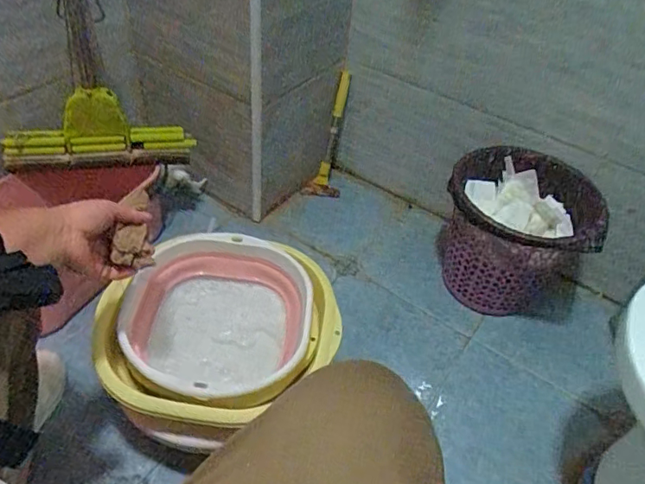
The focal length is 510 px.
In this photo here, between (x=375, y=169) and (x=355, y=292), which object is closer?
(x=355, y=292)

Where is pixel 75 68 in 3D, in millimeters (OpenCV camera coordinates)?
(-445, -313, 920)

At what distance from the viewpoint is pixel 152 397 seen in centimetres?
66.5

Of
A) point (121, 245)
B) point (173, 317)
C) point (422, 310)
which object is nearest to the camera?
point (121, 245)

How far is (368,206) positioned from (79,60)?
27.28 inches

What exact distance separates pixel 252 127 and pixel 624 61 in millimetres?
694

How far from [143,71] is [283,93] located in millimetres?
311

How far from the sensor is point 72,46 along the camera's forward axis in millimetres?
904

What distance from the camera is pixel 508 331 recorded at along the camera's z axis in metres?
1.03

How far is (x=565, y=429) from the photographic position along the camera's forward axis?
90.2cm

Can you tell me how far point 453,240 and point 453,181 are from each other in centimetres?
11.7

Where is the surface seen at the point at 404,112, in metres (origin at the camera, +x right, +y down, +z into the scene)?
(0.191, -0.302, 1.194)

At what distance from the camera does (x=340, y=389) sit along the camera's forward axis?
41.0cm

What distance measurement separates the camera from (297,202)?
1.23 meters

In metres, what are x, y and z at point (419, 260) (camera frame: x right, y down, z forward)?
(0.215, 0.041, 1.129)

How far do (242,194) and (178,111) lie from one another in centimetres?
22.5

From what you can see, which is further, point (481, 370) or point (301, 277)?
point (481, 370)

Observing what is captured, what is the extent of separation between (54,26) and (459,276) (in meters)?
0.87

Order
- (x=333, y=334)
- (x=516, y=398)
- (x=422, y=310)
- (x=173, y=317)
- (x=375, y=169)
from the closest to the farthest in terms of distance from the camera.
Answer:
(x=333, y=334), (x=173, y=317), (x=516, y=398), (x=422, y=310), (x=375, y=169)

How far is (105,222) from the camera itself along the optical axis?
22.74 inches

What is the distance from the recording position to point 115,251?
59.0 cm

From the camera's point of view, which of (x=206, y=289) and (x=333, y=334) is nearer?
(x=333, y=334)

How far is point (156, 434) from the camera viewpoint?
704mm
